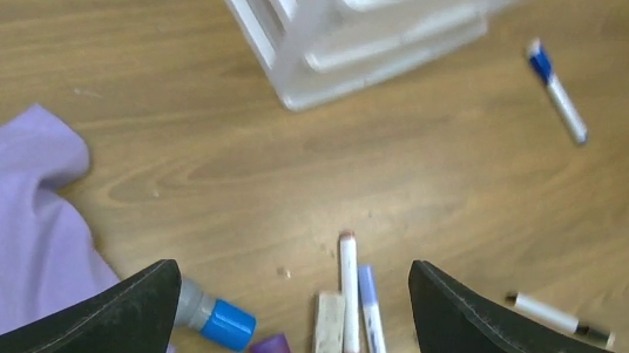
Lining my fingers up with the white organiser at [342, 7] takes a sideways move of 2.2 centimetres right.
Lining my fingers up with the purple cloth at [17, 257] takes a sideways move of 16.1 centimetres left.
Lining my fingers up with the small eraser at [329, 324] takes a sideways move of 1.8 centimetres right.
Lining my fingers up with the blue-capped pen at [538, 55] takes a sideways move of 23.3 centimetres right.
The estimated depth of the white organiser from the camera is 25.1 centimetres.
